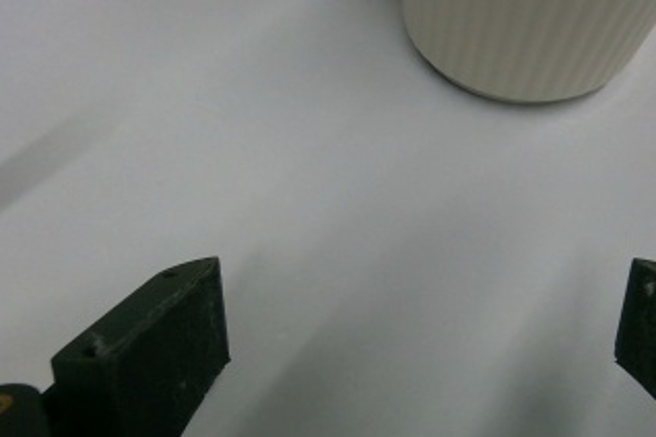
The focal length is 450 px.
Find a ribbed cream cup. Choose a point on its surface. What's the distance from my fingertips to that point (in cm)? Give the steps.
Where the fingertips would meet: at (419, 277), depth ≈ 11.4 cm
Ribbed cream cup: at (525, 50), depth ≈ 12.9 cm
Forward = object depth - fingertip depth = 12.9 - 11.4 = 1.5 cm
Right of the fingertips ≈ 3.2 cm
Down from the fingertips ≈ -6.5 cm
Straight-line distance = √(forward² + right² + down²) = √(1.5² + 3.2² + (-6.5)²) = 7.4 cm
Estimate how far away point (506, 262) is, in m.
0.129
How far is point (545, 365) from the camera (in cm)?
11.7
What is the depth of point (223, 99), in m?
0.154
